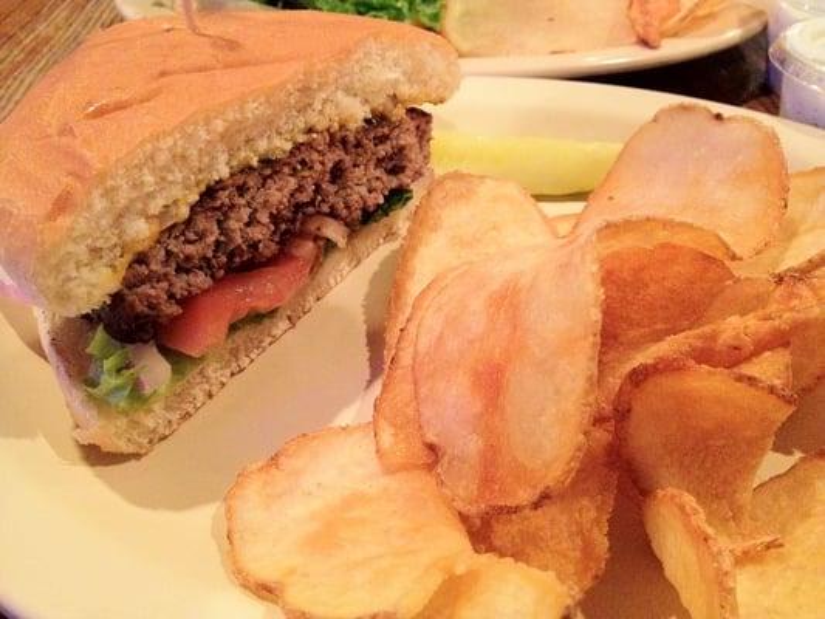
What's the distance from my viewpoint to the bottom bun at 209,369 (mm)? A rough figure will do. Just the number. 358
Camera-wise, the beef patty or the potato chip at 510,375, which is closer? potato chip
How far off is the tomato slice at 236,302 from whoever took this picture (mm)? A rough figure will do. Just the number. 360
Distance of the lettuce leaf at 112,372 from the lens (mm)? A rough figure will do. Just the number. 333
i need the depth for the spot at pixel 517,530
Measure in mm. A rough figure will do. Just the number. 274
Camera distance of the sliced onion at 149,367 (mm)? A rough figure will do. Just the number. 343
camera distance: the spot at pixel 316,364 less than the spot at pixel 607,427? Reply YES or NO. NO
